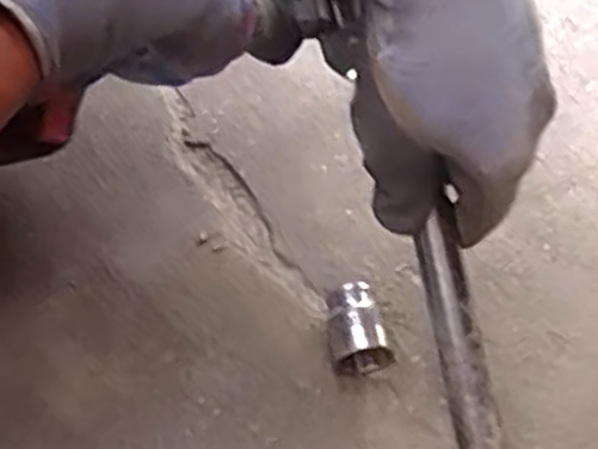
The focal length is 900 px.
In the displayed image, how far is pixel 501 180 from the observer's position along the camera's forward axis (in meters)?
0.359

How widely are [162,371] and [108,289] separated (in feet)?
0.179

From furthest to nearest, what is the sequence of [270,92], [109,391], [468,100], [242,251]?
[270,92] → [242,251] → [109,391] → [468,100]

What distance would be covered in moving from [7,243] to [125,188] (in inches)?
2.76

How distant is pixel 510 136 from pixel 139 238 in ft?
0.700

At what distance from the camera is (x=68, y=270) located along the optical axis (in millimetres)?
462

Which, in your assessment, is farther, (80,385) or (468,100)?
(80,385)

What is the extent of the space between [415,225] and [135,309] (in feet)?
0.489

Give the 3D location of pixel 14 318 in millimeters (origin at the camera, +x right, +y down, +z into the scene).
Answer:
(-144, 48, 446)

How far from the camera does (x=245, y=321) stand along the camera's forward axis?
1.486 feet

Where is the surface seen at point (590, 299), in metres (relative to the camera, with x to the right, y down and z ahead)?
(0.148, 0.038, 0.468)

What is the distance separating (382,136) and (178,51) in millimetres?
95

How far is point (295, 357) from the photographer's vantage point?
444 millimetres

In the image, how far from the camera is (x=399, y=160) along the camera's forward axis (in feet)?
1.229

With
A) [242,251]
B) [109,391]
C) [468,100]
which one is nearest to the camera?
[468,100]

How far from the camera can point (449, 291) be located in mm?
407

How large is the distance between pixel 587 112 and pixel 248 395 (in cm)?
26.2

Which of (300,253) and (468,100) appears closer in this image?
(468,100)

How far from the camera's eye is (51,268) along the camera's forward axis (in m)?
0.462

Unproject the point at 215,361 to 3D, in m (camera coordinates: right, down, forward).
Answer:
(-0.041, 0.068, 0.440)

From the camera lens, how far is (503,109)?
0.340 metres

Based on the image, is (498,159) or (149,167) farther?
(149,167)

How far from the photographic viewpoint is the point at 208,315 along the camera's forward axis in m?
0.454
